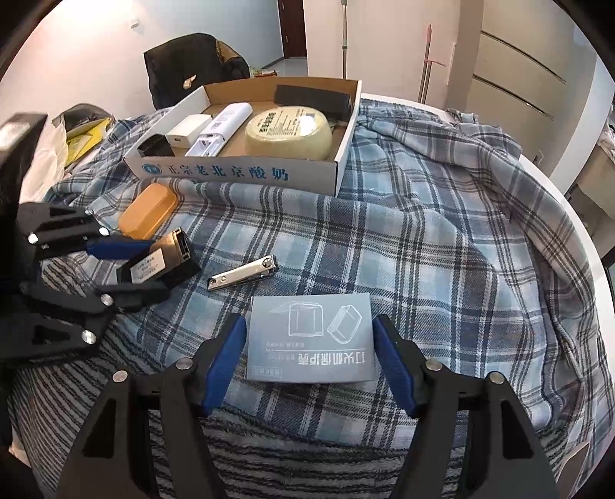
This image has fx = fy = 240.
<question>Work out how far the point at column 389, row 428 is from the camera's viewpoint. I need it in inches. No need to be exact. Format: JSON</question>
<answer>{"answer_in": 4}</answer>
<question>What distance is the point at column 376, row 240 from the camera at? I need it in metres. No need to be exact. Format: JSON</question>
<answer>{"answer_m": 0.16}</answer>
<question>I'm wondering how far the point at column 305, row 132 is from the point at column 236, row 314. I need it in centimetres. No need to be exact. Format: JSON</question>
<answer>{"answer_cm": 13}</answer>
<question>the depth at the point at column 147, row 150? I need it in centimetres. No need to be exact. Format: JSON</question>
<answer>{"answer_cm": 18}</answer>
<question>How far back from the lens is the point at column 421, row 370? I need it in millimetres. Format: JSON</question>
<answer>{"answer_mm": 72}</answer>
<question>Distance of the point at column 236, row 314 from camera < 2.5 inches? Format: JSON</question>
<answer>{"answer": false}</answer>
